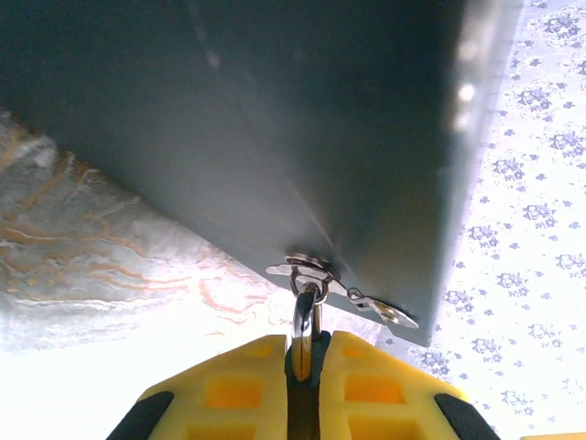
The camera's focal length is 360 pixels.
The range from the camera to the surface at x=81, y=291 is 9.8 cm.
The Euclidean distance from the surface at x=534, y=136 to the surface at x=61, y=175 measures 66.6 cm.
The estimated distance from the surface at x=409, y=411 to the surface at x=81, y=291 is 8.8 cm.
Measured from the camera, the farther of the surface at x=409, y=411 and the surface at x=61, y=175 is the surface at x=61, y=175.
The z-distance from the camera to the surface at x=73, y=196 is 8.8 cm.
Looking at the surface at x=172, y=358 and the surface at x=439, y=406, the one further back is the surface at x=172, y=358.
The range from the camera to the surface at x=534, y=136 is 57.1 cm.
